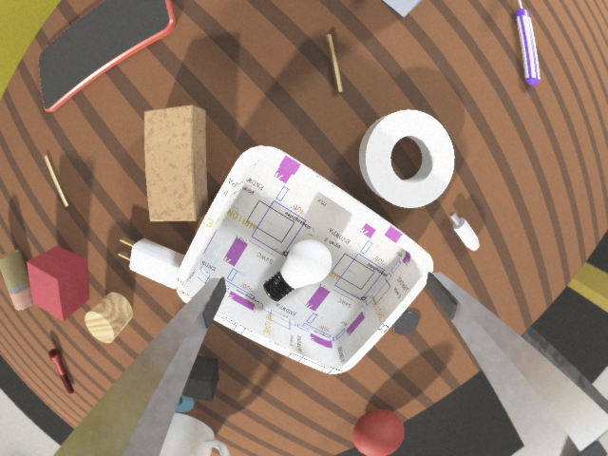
Am I, at my fingertips, closer than 1.1 inches to the bulb?
1: No
2: Yes

1

Give the distance from the end effector fingertips to the tray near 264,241.
1: 5 inches
2: 3 inches

2

Work out how far left or right the coin is from the claw.
1: 3 inches to the left
2: 3 inches to the right

2

For the gripper to line up with the roll of tape near 431,159, what vertical move in the gripper's frame is needed?
1: 2 inches down
2: 2 inches up

2

Should the hand be moved left or right to match up with the plug near 465,232?
1: left
2: right

2

If I'm the end effector, what's the offset to the driver bit near 334,64 from my fingertips?
1: 0 inches to the right, 5 inches down and 3 inches forward
2: 0 inches to the right, 5 inches up and 3 inches forward

2

Is the charger near 153,260 further left than the gripper is?
1: No
2: Yes

2

